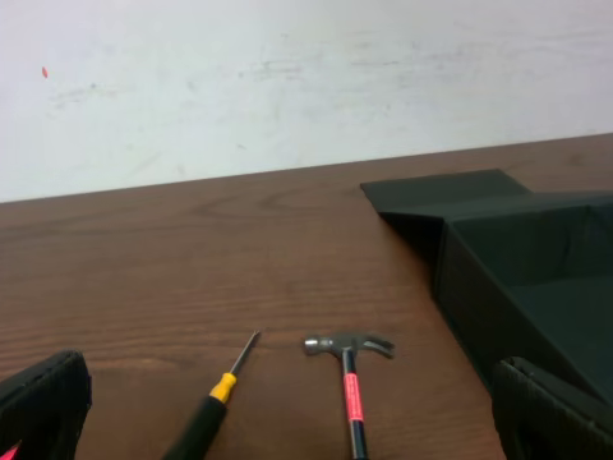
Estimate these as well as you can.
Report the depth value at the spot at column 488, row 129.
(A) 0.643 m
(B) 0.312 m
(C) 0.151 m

A

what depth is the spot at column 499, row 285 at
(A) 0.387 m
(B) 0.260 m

B

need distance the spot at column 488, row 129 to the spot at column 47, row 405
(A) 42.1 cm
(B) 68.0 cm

B

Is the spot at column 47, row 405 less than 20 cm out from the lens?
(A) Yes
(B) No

A

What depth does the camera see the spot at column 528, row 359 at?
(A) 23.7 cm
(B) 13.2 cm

A

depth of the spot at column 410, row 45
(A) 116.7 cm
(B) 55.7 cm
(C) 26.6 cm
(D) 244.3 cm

B

